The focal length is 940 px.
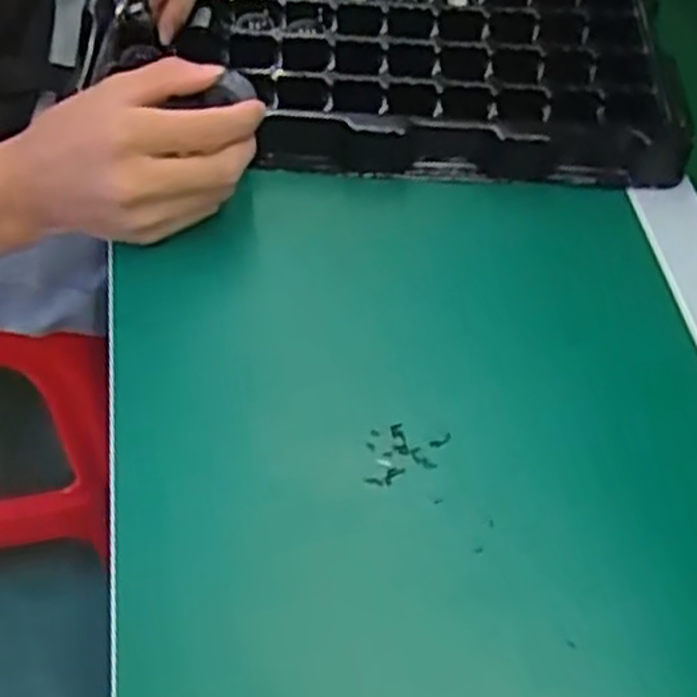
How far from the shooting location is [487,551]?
0.418m

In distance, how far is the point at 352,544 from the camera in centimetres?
42.3

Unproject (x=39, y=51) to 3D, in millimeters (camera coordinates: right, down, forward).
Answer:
(-242, -233, 728)

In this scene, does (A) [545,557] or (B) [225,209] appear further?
(B) [225,209]

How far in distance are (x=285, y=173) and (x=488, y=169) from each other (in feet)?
0.383

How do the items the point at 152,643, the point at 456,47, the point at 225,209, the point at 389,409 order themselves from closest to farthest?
the point at 152,643, the point at 389,409, the point at 225,209, the point at 456,47

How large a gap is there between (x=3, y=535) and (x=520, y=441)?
2.414ft

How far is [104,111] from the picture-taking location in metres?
0.465

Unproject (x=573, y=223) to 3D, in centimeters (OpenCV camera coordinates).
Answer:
(12.7, -7.1, 53.1)

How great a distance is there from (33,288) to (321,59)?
12.15 inches

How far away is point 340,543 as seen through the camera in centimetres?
42.3

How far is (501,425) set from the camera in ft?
1.474

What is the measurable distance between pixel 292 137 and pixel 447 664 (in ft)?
0.958

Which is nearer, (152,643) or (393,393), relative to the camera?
(152,643)

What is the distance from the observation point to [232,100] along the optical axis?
0.487 meters

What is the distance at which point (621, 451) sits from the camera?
446 millimetres

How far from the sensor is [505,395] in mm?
459

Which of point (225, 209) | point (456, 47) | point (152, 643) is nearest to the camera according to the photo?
point (152, 643)

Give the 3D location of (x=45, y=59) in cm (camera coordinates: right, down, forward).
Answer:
(-23.9, -22.9, 73.4)

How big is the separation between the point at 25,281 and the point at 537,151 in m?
0.407

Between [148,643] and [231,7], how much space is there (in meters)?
0.382

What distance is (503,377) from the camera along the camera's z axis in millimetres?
465

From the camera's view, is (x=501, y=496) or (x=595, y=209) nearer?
(x=501, y=496)
